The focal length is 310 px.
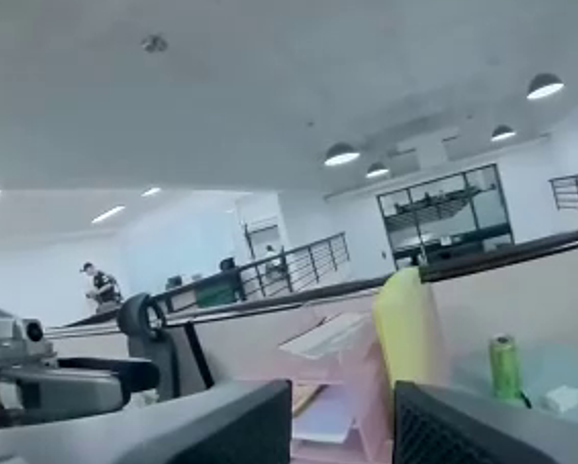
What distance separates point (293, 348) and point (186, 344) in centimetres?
73.7

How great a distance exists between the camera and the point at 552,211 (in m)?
5.35

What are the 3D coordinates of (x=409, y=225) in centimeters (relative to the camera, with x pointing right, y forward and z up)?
(274.9, 667.8, 14.3)

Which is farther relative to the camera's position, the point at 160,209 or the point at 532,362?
the point at 160,209

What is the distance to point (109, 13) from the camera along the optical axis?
6.983 feet

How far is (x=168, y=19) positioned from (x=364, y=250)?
591.5 centimetres

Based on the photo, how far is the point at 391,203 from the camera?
6.85 metres

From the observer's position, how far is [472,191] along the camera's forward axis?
614.6 cm

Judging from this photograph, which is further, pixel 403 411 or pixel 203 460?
pixel 403 411

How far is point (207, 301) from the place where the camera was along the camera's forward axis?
13.012 ft

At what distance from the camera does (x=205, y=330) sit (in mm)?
1157

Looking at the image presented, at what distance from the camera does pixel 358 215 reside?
7.12 m

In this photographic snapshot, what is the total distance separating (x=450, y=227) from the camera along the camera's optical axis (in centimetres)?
632.8

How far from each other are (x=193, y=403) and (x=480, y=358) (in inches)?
34.56

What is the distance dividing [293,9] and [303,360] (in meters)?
3.26

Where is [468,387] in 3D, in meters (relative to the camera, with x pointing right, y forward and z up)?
(0.417, 0.610, -0.379)

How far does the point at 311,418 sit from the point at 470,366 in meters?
0.50

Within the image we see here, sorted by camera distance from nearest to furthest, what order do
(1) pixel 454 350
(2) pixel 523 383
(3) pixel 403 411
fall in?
(3) pixel 403 411, (2) pixel 523 383, (1) pixel 454 350

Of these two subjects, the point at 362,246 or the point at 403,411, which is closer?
the point at 403,411

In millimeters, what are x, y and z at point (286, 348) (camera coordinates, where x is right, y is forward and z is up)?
(-8, 612, -238)

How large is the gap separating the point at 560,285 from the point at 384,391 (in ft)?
1.93

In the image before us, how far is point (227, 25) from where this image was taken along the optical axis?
268.3 centimetres

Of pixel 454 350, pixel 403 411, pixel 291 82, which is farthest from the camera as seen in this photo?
pixel 291 82
